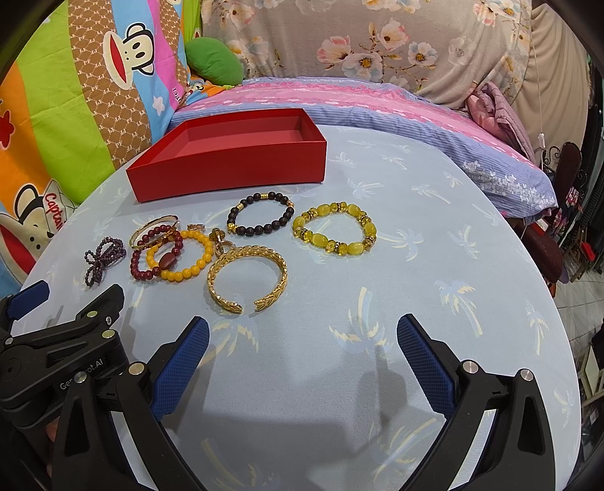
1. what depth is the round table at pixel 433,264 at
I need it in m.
0.181 m
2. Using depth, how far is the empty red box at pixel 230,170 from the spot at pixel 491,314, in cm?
28.9 cm
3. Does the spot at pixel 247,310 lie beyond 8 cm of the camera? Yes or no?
yes
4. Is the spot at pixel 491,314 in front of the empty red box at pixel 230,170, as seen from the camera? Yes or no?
yes
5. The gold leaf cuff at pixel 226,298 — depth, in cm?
15.7 cm
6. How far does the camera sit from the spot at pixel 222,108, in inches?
19.5 in
